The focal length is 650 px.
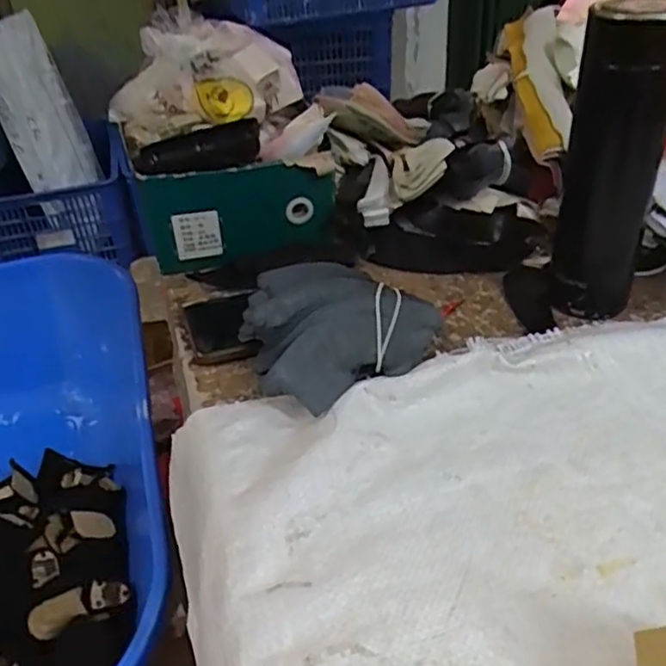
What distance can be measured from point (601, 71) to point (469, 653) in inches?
14.66

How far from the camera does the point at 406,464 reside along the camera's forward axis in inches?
15.98

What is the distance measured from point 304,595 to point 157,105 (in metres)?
0.53

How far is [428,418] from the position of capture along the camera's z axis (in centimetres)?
43.6

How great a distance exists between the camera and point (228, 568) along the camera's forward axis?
353mm

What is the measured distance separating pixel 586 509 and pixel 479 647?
10.9 centimetres

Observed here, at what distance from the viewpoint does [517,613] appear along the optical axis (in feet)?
1.06

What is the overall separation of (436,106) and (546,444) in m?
0.49

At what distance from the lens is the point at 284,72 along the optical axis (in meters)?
0.71

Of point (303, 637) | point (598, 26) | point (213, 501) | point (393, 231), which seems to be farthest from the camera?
point (393, 231)

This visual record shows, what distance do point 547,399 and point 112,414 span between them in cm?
56.5

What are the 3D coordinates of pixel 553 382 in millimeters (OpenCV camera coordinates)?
(157, 35, 464)

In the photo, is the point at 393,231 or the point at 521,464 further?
the point at 393,231

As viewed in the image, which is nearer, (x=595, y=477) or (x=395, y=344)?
(x=595, y=477)

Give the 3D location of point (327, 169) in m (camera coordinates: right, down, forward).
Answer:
(-0.005, -0.150, 0.598)

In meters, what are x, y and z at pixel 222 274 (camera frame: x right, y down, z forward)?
(-0.106, -0.057, 0.626)

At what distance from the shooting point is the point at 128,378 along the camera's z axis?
816 mm

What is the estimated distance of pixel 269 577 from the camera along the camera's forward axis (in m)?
0.34

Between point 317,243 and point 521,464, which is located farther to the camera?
point 317,243

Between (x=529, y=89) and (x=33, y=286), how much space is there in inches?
23.58

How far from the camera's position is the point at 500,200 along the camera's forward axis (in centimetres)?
65.2

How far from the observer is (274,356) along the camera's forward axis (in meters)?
0.43

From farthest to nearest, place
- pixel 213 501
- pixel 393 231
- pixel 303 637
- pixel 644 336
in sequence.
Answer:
pixel 393 231 → pixel 644 336 → pixel 213 501 → pixel 303 637
